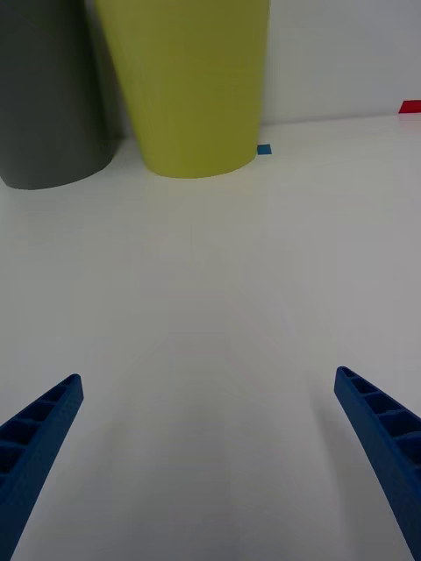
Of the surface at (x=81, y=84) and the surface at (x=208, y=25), the surface at (x=81, y=84) is lower.
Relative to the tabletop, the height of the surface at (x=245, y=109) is 6.9 cm.
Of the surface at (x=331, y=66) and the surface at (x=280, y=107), the surface at (x=331, y=66) is higher.
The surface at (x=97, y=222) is 0.0 cm above the tabletop.
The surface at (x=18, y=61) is 13.9 cm above the tabletop.
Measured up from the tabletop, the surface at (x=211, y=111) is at 7.6 cm.
